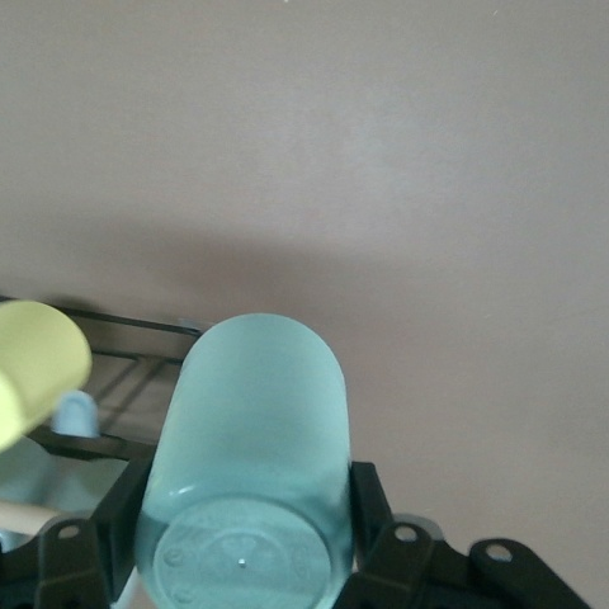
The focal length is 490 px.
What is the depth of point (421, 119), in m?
0.368
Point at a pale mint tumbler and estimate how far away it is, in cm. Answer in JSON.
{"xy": [246, 523], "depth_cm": 11.8}
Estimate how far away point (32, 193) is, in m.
0.383
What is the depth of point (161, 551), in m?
0.121
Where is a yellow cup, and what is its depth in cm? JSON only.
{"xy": [0, 379], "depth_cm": 25.4}
